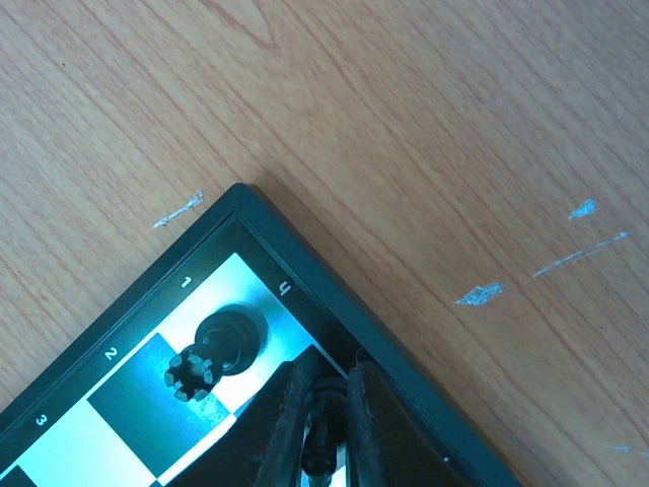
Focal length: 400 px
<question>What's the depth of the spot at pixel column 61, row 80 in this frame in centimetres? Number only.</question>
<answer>12.7</answer>
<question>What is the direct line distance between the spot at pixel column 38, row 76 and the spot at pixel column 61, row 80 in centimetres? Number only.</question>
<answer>0.8</answer>
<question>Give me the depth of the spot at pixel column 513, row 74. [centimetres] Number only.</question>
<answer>11.4</answer>
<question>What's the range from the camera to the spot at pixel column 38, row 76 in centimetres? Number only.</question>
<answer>12.8</answer>
